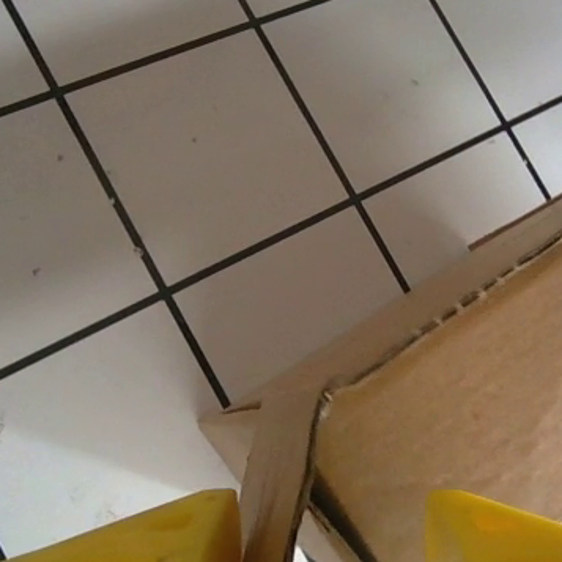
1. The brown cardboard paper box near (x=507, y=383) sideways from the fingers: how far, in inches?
right 1.5
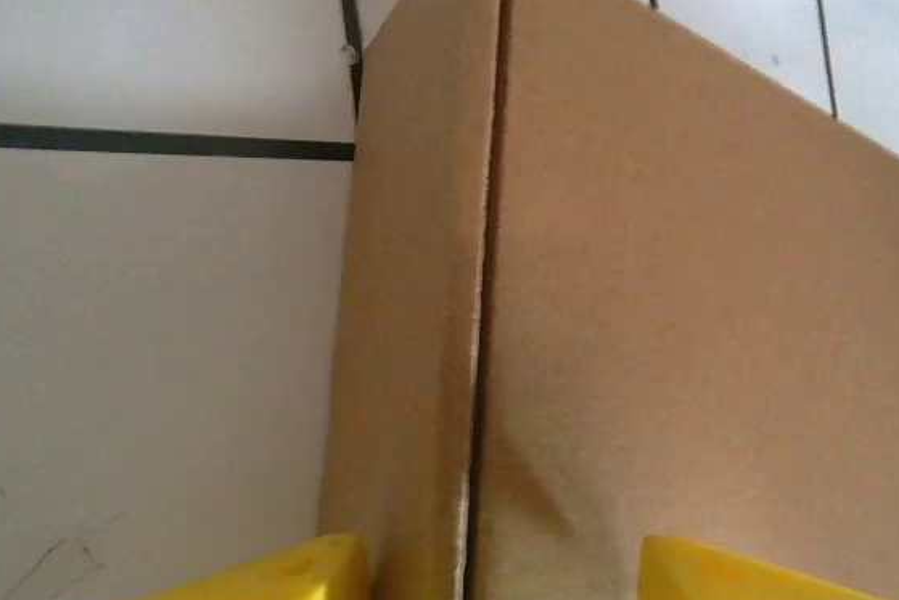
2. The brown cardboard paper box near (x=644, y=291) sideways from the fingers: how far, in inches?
right 0.9
